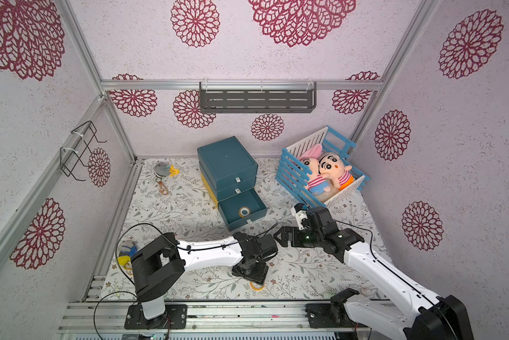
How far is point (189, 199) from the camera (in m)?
1.065
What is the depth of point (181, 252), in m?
0.471
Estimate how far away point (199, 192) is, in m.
1.096
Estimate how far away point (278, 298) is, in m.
0.797
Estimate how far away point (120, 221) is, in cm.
101.3
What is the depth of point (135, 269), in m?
0.476
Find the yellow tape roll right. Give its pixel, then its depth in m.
(243, 212), 1.012 m
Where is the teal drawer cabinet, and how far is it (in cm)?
(229, 172), 86.9 cm
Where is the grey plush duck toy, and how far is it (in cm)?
(161, 168), 109.9 cm
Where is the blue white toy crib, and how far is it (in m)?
(316, 168), 0.988 m
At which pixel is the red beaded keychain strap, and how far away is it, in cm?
(162, 188), 110.4 cm
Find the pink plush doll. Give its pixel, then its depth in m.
(316, 182), 0.981 m
